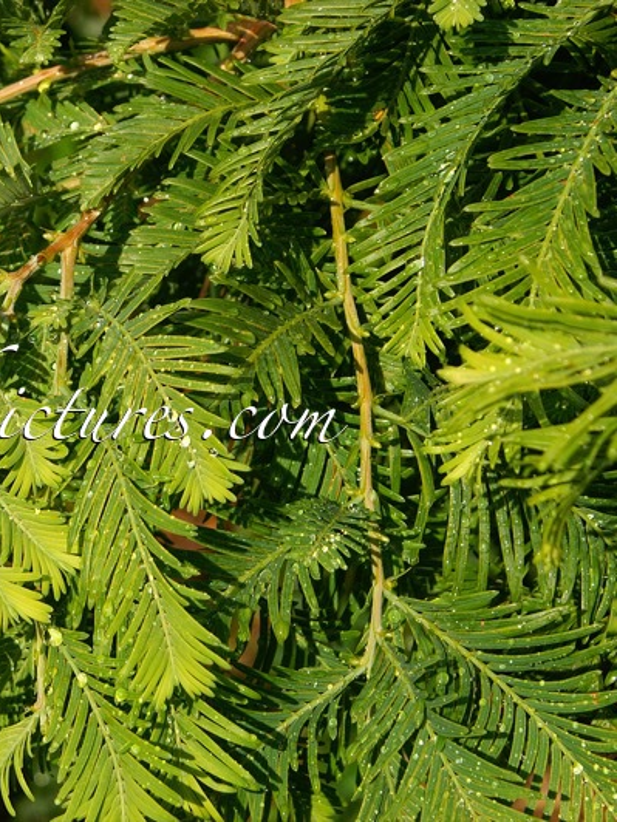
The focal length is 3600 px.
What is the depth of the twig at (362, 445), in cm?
101.0
